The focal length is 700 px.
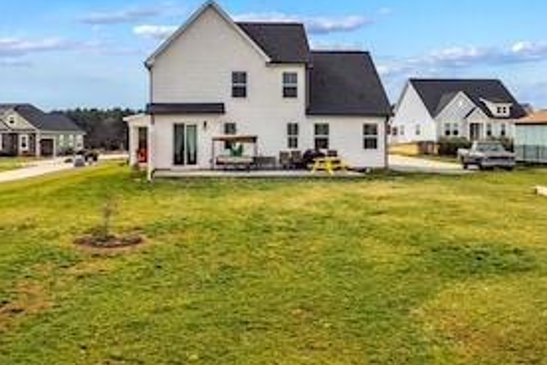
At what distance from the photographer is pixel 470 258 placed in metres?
14.1

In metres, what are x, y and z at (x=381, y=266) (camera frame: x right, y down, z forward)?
(2.08, 1.60, 13.66)

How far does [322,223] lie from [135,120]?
77.5 feet

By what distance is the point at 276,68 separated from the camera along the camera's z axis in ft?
114

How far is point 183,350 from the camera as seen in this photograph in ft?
32.2

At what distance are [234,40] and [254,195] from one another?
12838mm

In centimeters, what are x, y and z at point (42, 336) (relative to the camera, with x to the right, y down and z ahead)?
(-333, 220, 1039)

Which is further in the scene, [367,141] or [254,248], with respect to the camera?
[367,141]

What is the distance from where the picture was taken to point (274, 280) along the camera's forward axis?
12.8 metres

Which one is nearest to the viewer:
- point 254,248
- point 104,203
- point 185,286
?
point 185,286

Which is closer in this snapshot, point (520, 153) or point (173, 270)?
point (173, 270)

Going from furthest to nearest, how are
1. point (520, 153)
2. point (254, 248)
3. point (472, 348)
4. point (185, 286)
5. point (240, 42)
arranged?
point (520, 153)
point (240, 42)
point (254, 248)
point (185, 286)
point (472, 348)

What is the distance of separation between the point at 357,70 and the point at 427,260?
26571 mm

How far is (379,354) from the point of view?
9.57m

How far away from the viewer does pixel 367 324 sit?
10622mm

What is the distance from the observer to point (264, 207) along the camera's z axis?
68.5 feet

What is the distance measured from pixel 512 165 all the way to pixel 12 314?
32.7 metres

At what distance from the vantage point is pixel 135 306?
456 inches

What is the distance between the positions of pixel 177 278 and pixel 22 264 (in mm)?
3393

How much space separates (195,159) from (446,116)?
46.5 metres

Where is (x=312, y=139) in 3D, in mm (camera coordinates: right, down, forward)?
(1984, -2210, 35822)

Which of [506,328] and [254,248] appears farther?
[254,248]

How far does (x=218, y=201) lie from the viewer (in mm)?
22492
